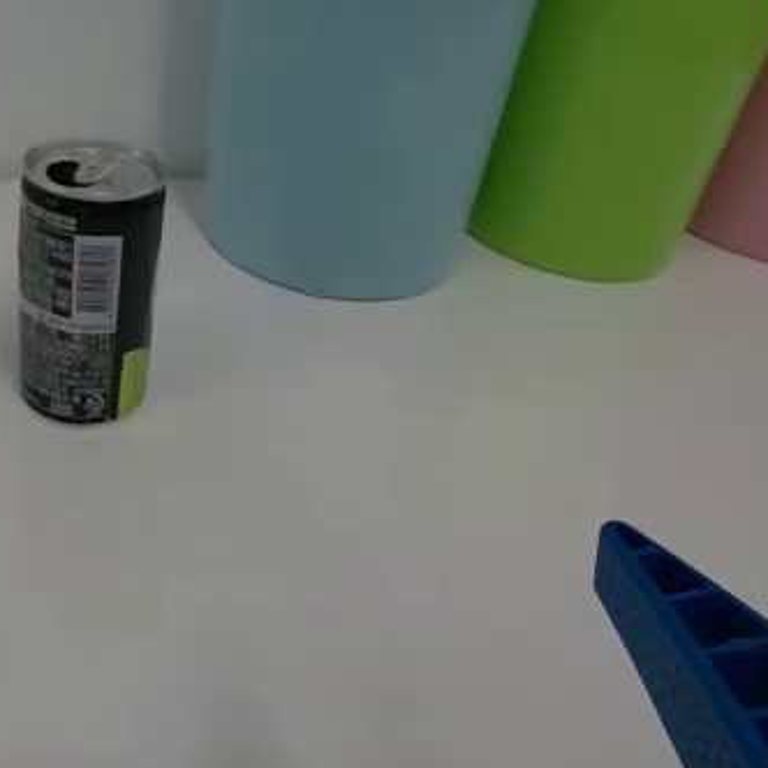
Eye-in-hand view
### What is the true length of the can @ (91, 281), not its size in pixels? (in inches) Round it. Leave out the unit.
4

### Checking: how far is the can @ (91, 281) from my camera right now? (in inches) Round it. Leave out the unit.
13

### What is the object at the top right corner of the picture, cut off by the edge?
a pink rounded container

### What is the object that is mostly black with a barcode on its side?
a drink can

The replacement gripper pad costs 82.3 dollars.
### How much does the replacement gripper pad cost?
82.3 dollars

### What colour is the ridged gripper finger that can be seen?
blue

